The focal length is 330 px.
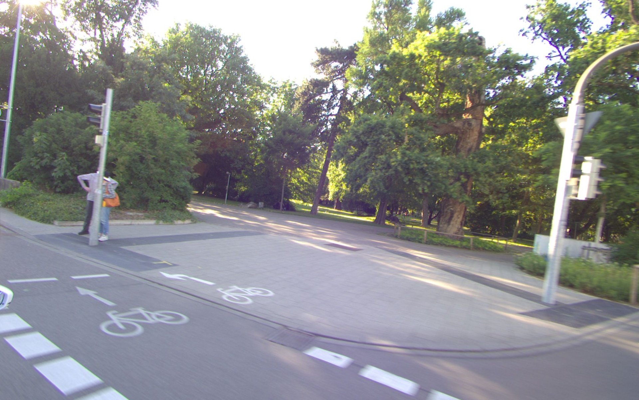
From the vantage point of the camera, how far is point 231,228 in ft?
43.8

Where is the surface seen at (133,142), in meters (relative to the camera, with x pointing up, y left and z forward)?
(2.45, 7.16, 12.52)

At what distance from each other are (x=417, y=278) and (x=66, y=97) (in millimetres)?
17407

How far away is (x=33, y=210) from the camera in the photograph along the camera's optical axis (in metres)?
9.71

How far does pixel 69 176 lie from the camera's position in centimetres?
1114

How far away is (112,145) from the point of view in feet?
37.1

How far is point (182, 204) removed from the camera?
14.0 meters

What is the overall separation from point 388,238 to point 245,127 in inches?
813

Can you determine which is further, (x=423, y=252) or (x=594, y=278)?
(x=423, y=252)

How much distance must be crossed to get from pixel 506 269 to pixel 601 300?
3.50m

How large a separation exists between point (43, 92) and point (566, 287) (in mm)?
21827

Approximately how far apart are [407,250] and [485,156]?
8902 millimetres

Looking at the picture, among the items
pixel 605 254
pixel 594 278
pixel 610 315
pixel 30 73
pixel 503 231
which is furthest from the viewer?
pixel 503 231

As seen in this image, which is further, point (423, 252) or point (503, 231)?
point (503, 231)

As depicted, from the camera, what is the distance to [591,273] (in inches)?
358

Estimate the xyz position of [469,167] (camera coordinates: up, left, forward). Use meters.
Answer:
(2.11, -7.78, 17.23)

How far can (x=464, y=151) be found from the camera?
21.1m

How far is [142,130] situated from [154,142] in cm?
68

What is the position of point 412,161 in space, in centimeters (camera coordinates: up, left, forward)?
(220, -445, 1595)

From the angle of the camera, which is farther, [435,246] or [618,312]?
[435,246]

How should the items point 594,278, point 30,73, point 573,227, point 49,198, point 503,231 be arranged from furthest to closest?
1. point 503,231
2. point 573,227
3. point 30,73
4. point 49,198
5. point 594,278

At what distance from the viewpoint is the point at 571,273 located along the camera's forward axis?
9.54m

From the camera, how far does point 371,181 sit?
16.6 metres
